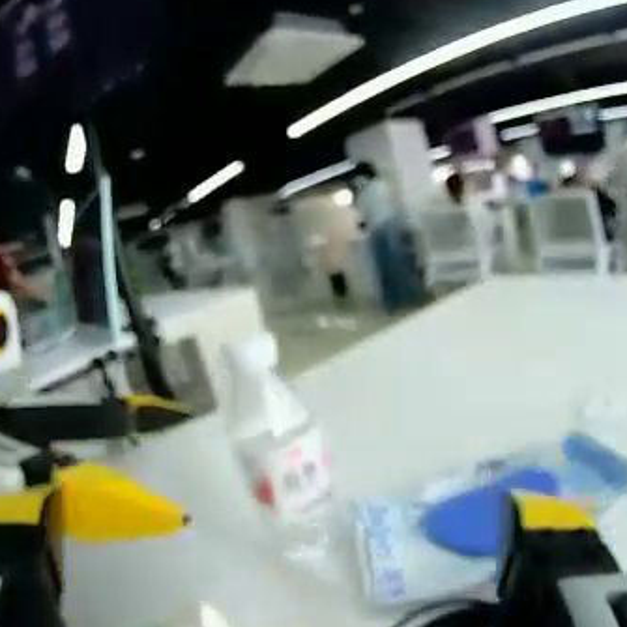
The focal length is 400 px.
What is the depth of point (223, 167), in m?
4.902
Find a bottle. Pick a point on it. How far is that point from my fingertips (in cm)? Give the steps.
Where the fingertips would meet: at (309, 485), depth ≈ 12.8 cm
Bottle: at (279, 446), depth ≈ 23.2 cm
Forward = object depth − fingertip depth = 23.2 − 12.8 = 10.4 cm
Right of the fingertips ≈ -0.9 cm
Down from the fingertips ≈ 1.9 cm
Distance = √(forward² + right² + down²) = √(10.4² + (-0.9)² + 1.9²) = 10.6 cm
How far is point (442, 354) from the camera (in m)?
0.581
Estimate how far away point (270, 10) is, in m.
2.312
